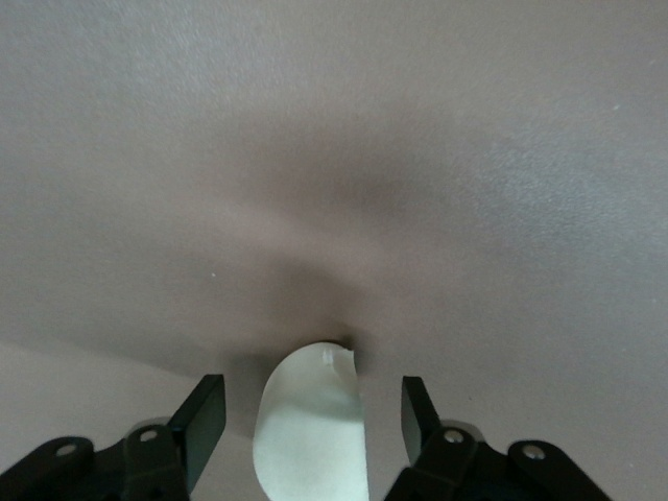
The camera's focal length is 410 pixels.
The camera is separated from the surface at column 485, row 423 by 18.7 centimetres.
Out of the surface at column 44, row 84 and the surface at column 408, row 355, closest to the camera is the surface at column 44, row 84.
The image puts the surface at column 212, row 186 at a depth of 14.5 centimetres.
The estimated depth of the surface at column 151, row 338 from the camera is 16.5 centimetres.
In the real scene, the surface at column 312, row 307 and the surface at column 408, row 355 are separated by 4.7 centimetres, point to point.
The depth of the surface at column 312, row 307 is 16.3 centimetres.
